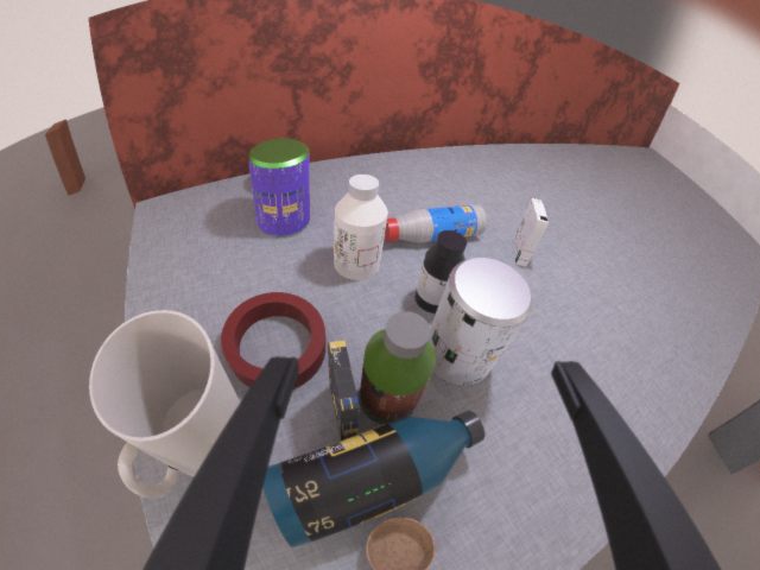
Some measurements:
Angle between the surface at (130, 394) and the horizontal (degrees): 88
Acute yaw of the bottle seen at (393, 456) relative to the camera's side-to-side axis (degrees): 25
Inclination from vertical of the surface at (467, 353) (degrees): 0
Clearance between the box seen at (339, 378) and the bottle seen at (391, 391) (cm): 1.1
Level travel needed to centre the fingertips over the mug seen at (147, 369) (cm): 15.7
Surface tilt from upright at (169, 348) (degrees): 2
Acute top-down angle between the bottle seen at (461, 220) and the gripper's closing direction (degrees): 21
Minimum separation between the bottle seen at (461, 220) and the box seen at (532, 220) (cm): 5.0
